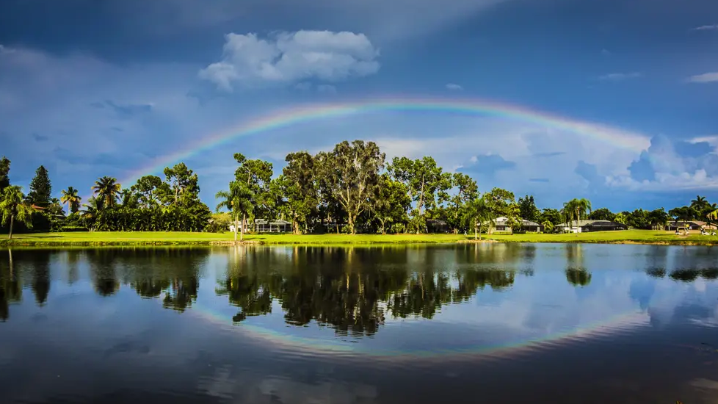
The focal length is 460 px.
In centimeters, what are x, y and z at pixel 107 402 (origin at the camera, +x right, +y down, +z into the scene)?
(-621, 497, 1128)

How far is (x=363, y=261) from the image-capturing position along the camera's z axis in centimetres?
4935

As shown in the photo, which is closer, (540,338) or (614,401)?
(614,401)

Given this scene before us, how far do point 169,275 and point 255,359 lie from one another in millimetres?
25048

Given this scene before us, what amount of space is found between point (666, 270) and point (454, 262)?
19.2 m

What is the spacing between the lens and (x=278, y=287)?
29848 millimetres

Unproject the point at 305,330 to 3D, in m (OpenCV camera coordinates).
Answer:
(-2.16, 5.20, 18.51)

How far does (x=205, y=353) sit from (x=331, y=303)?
9.99 metres

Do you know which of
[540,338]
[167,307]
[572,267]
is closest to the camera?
[540,338]

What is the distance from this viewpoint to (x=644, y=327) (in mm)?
19623

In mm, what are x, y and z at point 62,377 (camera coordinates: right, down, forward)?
(-8371, 4977, 12899)

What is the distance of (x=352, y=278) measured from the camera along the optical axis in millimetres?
35192

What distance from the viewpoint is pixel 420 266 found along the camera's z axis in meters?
44.6

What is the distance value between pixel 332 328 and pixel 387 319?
2.95 meters

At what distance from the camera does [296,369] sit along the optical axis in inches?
536

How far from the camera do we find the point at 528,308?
23.6 metres

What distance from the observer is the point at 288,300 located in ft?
83.1

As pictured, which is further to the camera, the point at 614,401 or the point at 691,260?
the point at 691,260

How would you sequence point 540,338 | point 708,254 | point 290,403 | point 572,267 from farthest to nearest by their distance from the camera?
point 708,254, point 572,267, point 540,338, point 290,403

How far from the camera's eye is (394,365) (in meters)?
14.1

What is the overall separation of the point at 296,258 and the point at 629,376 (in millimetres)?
42185

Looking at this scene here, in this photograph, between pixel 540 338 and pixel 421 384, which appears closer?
pixel 421 384

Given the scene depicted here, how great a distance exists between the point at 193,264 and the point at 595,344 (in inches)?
1476
